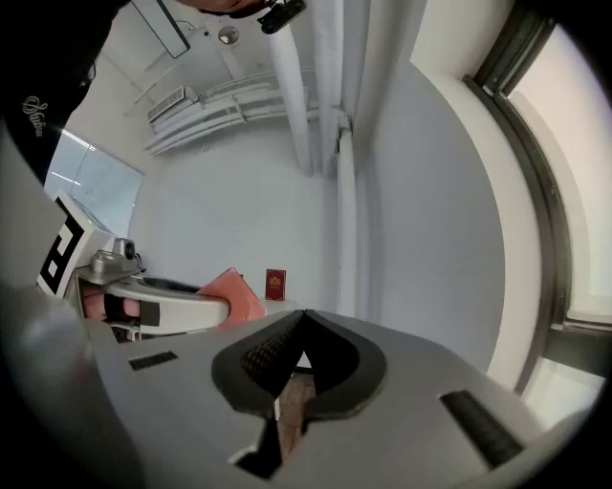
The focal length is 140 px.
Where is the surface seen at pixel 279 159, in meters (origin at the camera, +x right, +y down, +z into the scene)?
(-0.300, -0.911, 1.507)

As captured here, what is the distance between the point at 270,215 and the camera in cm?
139.8

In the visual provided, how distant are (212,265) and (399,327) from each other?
65.58 inches

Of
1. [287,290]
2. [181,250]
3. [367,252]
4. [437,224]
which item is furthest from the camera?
[181,250]

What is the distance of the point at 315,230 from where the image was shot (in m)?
1.322

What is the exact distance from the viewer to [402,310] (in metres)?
0.512

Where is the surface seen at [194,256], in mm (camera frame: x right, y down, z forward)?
(-1301, 195, 1435)

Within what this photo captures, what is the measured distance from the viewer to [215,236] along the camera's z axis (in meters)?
1.437

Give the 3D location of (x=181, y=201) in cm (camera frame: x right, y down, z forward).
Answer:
(-175.0, -54.5, 161.5)

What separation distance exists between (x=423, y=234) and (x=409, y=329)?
0.368 m

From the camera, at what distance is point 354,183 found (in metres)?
0.800

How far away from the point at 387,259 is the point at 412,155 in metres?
0.508

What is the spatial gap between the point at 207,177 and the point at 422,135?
2.186 meters

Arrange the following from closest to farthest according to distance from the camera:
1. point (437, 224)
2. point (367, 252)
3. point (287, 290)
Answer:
point (437, 224)
point (367, 252)
point (287, 290)

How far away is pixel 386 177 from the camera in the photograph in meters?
0.691

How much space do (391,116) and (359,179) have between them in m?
0.579

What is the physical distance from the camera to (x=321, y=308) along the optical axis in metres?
1.193

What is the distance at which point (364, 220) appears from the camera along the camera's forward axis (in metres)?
1.082

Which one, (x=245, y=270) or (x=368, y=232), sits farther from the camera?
(x=245, y=270)

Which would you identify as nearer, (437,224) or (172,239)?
(437,224)

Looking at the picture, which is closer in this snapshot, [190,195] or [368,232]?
[368,232]

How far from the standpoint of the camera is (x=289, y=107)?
2.232ft

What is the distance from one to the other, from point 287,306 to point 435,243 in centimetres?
104.2
